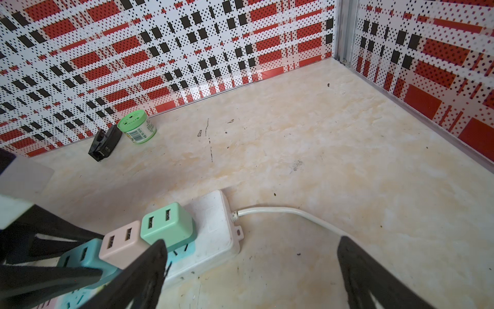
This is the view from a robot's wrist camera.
For a person facing the camera, which one is on their left, the green adapter or the blue square socket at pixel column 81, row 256?
[A] the blue square socket
[B] the green adapter
B
Does nudging the blue square socket toward the right edge of the picture mean closing in on the green adapter sideways?
[A] yes
[B] no
A
